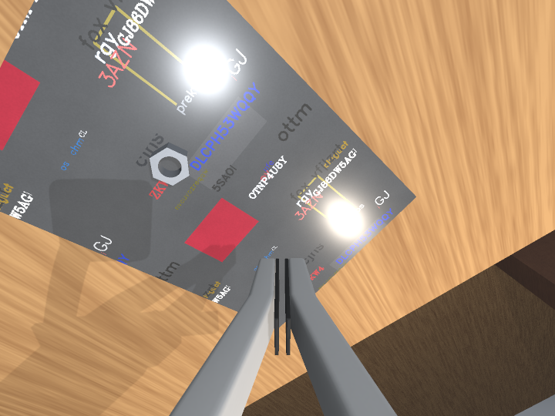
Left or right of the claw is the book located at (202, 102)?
Left.
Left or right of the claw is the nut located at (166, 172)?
Left.
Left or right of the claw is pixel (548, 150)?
Right.
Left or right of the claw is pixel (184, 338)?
Left.
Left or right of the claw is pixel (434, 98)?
Right.
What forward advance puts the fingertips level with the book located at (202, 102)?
~5.4 cm.
